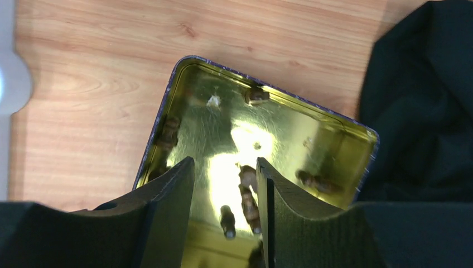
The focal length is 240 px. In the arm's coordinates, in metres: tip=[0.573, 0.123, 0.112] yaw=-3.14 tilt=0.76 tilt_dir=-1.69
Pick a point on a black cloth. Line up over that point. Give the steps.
Black cloth: pixel (416, 101)
Spot straight below the gripper: (218, 143)
Error right in the picture ~ 0.175 m
Error up in the picture ~ 0.041 m
Picture right, in the arm's axes = (cos(yaw), sin(yaw)) = (cos(-3.14), sin(-3.14)) = (-1.000, -0.002)
Picture up, in the arm's axes = (-sin(yaw), cos(yaw)) = (0.002, -1.000)
Move = error right * picture right + error up * picture up = 0.175 * (-1.000, -0.002) + 0.041 * (0.002, -1.000) = (-0.175, -0.041) m
New position = tip + move = (0.573, 0.123) + (-0.175, -0.041) = (0.398, 0.082) m
Length of the move = sqrt((-0.175)**2 + (-0.041)**2) = 0.180 m
Lined up already (within 0.02 m)? 0.180 >= 0.02, so no
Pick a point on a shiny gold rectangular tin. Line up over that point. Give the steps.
Shiny gold rectangular tin: pixel (240, 127)
Spot straight below the gripper: (218, 143)
Error right in the picture ~ 0.022 m
Error up in the picture ~ 0.016 m
Picture right, in the arm's axes = (cos(yaw), sin(yaw)) = (cos(-3.14), sin(-3.14)) = (-1.000, -0.002)
Picture up, in the arm's axes = (-sin(yaw), cos(yaw)) = (0.002, -1.000)
Move = error right * picture right + error up * picture up = 0.022 * (-1.000, -0.002) + 0.016 * (0.002, -1.000) = (-0.022, -0.016) m
New position = tip + move = (0.573, 0.123) + (-0.022, -0.016) = (0.551, 0.107) m
Length of the move = sqrt((-0.022)**2 + (-0.016)**2) = 0.027 m
Lined up already (within 0.02 m)? 0.027 >= 0.02, so no
